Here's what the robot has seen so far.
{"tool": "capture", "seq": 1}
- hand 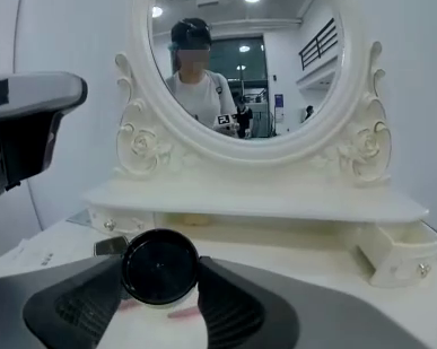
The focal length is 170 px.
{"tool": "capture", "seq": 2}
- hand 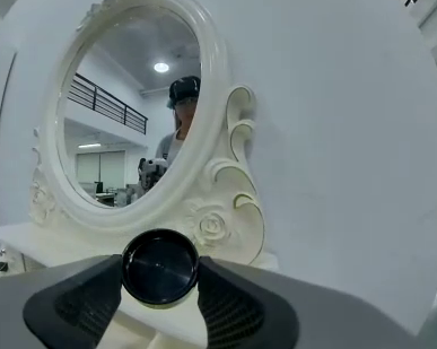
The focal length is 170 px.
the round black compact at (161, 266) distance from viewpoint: 9 cm
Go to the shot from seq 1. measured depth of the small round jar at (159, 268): 10 cm
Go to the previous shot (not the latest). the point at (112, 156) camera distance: 42 cm
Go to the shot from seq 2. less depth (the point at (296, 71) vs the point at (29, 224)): the point at (296, 71)
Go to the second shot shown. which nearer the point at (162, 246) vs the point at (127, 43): the point at (162, 246)
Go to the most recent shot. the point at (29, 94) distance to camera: 39 cm
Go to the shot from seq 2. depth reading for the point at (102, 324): 6 cm
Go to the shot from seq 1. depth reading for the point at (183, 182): 39 cm
